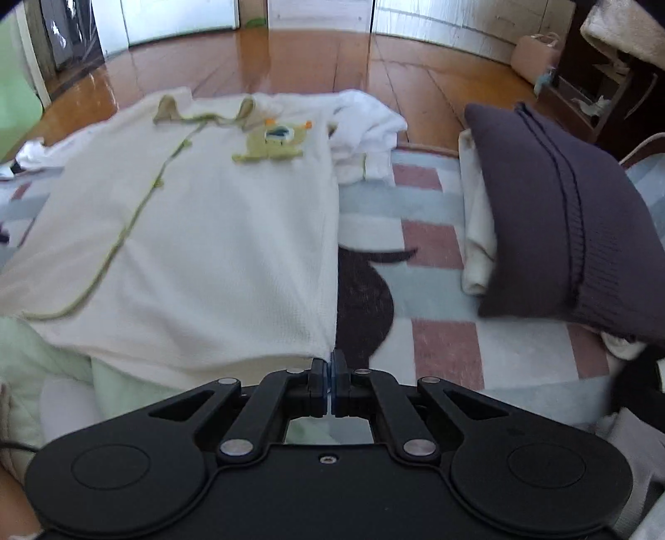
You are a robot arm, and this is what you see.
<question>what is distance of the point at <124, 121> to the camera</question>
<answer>52.1 cm</answer>
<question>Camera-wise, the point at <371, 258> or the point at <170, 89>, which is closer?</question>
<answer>the point at <371, 258></answer>
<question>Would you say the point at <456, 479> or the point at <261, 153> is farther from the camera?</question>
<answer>the point at <261, 153></answer>
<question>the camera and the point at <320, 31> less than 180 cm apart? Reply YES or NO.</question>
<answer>YES</answer>
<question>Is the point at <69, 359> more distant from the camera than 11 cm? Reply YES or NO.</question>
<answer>YES</answer>
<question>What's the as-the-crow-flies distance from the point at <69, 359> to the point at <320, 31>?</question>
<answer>143.5 cm</answer>
